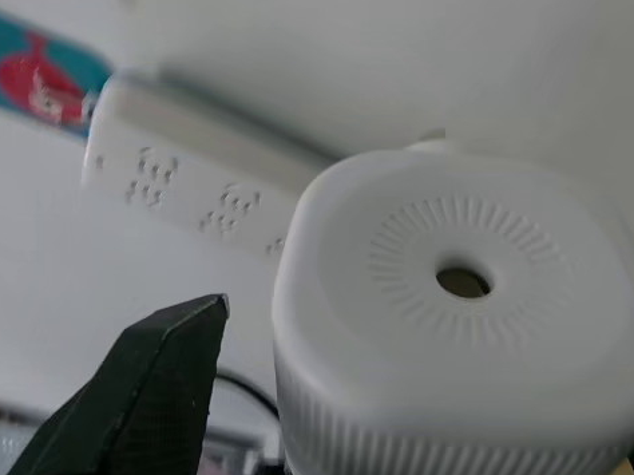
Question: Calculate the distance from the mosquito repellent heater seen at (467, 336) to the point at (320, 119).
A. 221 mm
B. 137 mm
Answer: A

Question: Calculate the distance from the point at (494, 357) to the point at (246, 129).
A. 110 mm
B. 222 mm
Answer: B

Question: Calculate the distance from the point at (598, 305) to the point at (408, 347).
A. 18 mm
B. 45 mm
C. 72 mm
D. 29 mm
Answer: D

